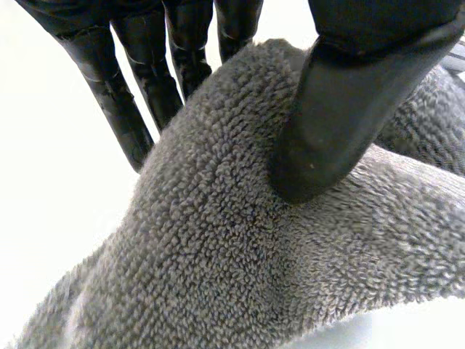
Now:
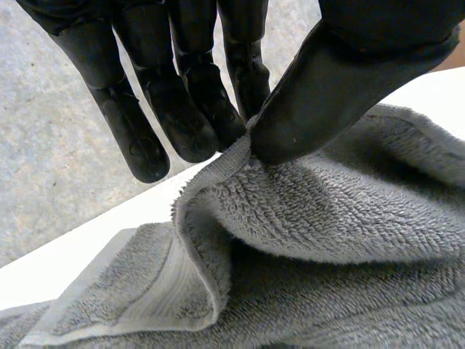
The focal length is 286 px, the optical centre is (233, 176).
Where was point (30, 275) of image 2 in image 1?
[99, 190]
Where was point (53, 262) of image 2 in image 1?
[116, 184]
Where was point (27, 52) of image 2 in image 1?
out of view
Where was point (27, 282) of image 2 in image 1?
[97, 195]
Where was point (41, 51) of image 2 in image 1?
out of view
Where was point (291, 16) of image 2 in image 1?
out of view
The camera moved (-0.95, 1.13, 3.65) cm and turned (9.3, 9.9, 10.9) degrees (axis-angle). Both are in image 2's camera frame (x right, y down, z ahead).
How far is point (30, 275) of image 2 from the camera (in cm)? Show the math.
Same point in image 1: (99, 190)
Lens distortion: small
Without the rotation = (99, 190) rotated by (-9.3, -9.9, -10.9) degrees = (38, 275)
Disparity in x = 38 - 30 = 8 px, too small to triangulate
Depth by eye ≈ 48.2 cm
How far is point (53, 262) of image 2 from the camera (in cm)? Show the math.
Same point in image 1: (116, 184)
Lens distortion: small
Without the rotation = (116, 184) rotated by (-9.3, -9.9, -10.9) degrees = (58, 264)
Disparity in x = 58 - 53 = 5 px, too small to triangulate
Depth by eye ≈ 49.9 cm
